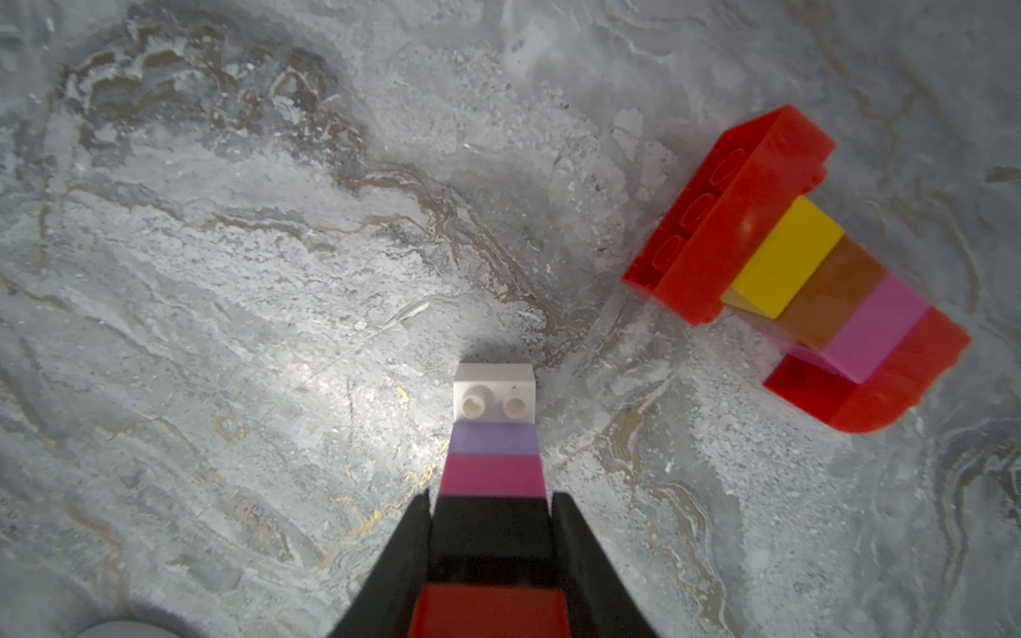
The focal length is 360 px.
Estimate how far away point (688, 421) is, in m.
0.156
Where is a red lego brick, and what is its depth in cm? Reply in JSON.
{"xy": [763, 167], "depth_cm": 10.5}
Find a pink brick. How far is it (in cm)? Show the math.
Position in the image: (476, 475)
Opposite edges: (443, 474), (542, 476)
Size in pixels = √((542 - 443)² + (476 - 474)²) = 99 px
Physical size ≈ 2.8 cm
Distance from the camera = focal length · physical size / size in pixels = 360 · 2.8 / 99 = 10.2 cm
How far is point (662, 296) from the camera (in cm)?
11.4
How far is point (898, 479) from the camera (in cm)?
16.2
